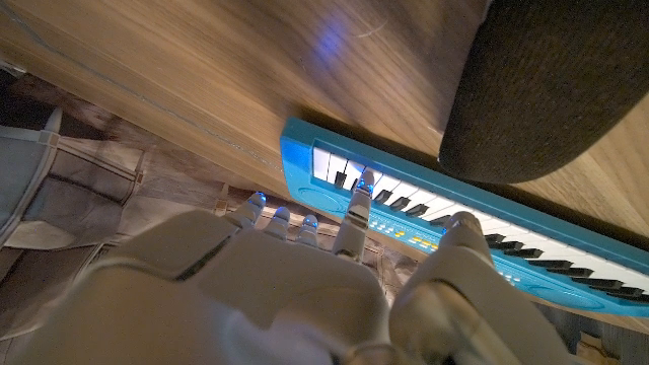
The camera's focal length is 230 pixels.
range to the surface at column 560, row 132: 8.9 centimetres
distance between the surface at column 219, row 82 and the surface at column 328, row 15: 14.7 centimetres
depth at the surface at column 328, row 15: 11.7 centimetres
